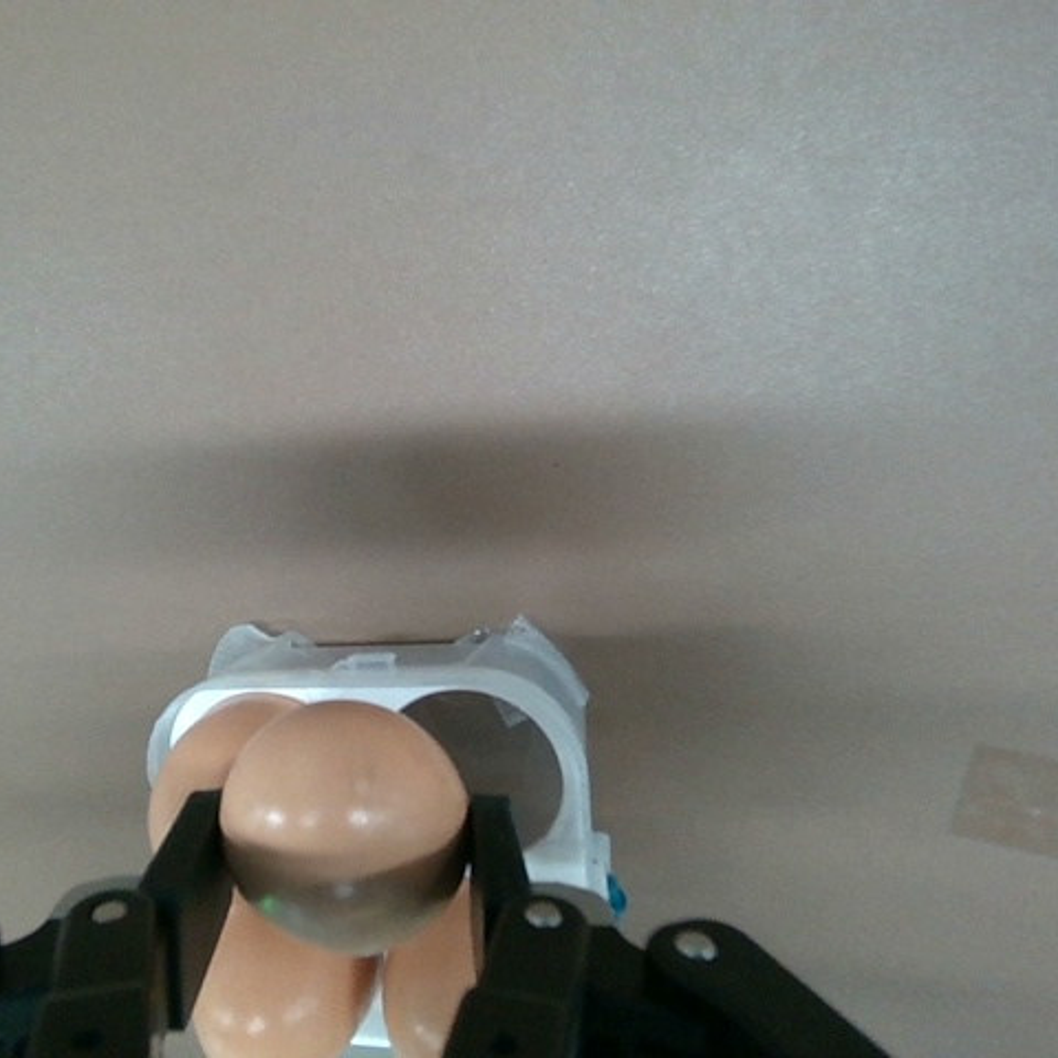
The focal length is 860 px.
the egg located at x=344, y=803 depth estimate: 13.0 centimetres
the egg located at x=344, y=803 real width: 3.9 centimetres
